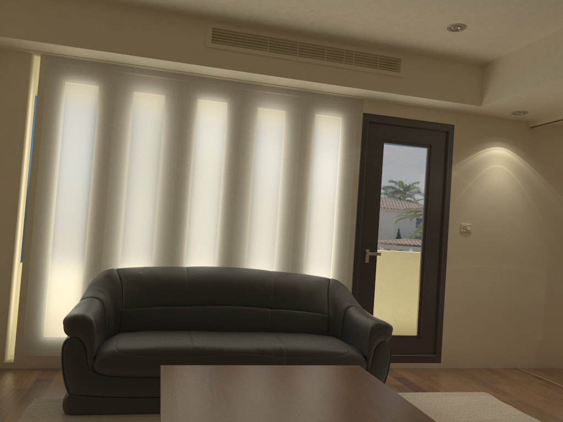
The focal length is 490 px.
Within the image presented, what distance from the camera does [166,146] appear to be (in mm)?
4272

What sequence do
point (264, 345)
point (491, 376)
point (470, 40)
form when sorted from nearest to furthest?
point (264, 345) < point (470, 40) < point (491, 376)

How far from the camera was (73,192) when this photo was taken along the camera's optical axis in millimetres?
4084

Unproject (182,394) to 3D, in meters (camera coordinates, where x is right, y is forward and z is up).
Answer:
(-0.46, 2.28, -0.86)

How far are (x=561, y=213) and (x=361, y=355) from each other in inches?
123

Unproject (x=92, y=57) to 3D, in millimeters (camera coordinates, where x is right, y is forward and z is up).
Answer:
(-1577, 4059, 1279)

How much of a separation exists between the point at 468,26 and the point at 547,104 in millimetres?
1252

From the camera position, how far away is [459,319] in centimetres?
496

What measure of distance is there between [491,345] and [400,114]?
2.56 m

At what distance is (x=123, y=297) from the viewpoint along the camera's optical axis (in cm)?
378

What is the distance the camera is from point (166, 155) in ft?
14.0

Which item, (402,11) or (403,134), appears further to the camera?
(403,134)

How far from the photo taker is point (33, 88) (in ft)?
13.7

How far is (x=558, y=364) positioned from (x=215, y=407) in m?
4.56

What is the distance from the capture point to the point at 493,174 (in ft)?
16.7

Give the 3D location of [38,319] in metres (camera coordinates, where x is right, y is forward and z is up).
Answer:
(-2.00, 4.00, -0.89)

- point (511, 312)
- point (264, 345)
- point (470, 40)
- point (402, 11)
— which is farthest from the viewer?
point (511, 312)

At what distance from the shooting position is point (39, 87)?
160 inches

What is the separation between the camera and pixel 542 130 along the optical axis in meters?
5.24

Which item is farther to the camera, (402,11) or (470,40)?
(470,40)

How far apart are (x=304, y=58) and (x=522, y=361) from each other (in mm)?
3833

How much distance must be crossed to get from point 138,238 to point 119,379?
1352 mm

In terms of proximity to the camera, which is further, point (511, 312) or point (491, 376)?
point (511, 312)
